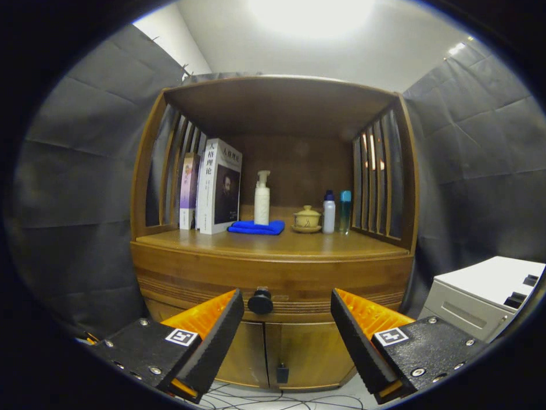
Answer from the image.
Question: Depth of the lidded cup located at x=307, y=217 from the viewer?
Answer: roughly 52.2 cm

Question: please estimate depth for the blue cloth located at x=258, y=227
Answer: roughly 49.6 cm

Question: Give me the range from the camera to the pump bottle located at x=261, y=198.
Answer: roughly 55.5 cm

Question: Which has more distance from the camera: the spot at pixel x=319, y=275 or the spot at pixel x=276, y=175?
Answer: the spot at pixel x=276, y=175

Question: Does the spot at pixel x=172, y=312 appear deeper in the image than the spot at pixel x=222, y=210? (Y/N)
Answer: N

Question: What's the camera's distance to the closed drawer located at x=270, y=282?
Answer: roughly 27.1 cm

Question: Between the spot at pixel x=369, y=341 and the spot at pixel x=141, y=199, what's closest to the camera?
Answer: the spot at pixel x=369, y=341

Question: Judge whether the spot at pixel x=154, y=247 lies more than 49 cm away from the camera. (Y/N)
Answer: N

